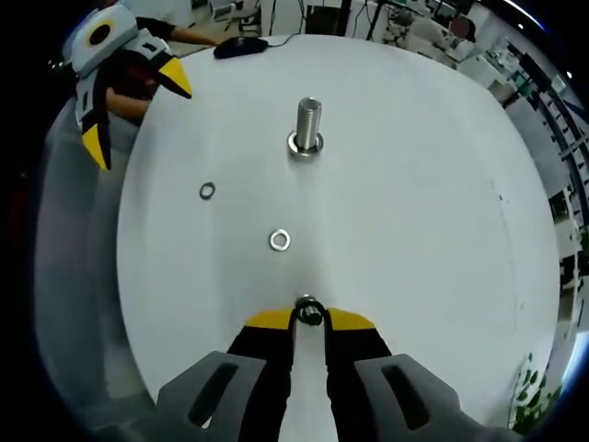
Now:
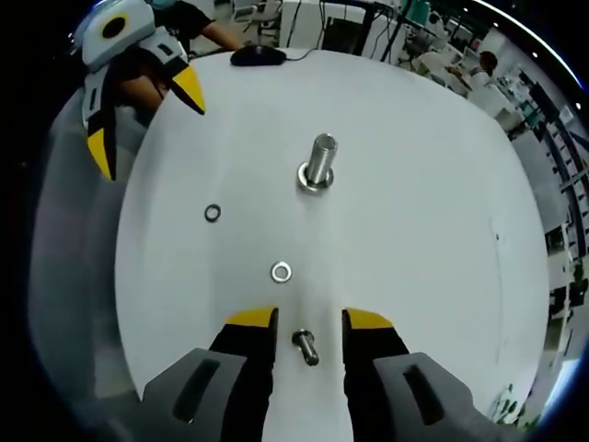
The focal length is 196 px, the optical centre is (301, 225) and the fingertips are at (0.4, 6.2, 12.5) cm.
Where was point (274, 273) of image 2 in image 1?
[272, 242]
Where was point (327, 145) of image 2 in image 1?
[311, 106]
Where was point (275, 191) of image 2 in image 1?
[267, 163]
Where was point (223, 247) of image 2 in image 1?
[220, 222]
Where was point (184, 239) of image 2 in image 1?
[182, 221]
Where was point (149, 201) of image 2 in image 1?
[146, 191]
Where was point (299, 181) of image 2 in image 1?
[290, 149]
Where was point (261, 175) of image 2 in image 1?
[252, 150]
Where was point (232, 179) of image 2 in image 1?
[224, 157]
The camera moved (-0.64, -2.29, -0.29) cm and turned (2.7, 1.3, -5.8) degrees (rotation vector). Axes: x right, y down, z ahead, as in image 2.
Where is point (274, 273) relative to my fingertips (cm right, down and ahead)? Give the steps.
Same point in image 1: (272, 242)
Lens distortion: small
Corrected for the turn = (272, 242) rotated by (-2.7, -1.3, 5.8) degrees = (265, 248)
Disparity in y = 248 - 273 = -25 px
Pixels from centre = 248 - 225 = 23 px
Depth = (focal length * move down - pixels from centre * move ahead) / disparity = (196 * (-2.29) - 23 * (-0.29)) / (-25) = (-448.84 - (-6.67)) / (-25) = -442.17 / (-25) = 17.7 cm
Right of the camera ~ -2.5 cm
Down from the camera ~ 4.5 cm
From the fingertips = (right, down, depth) - fingertips = (-2.5, 4.5, 17.7) - (0.4, 6.2, 12.5) = (-2.9, -1.7, 5.2) cm
Between the fingers? no
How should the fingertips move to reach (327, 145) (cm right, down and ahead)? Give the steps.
Same point in image 1: (311, 106)
Lens distortion: too large to triangulate
Depth by eye ~ 14.0 cm
Right of the camera ~ 2.0 cm
Down from the camera ~ -6.0 cm
From the fingertips = (right, down, depth) - fingertips = (2.0, -6.0, 14.0) - (0.4, 6.2, 12.5) = (1.6, -12.2, 1.5) cm
Between the fingers? no
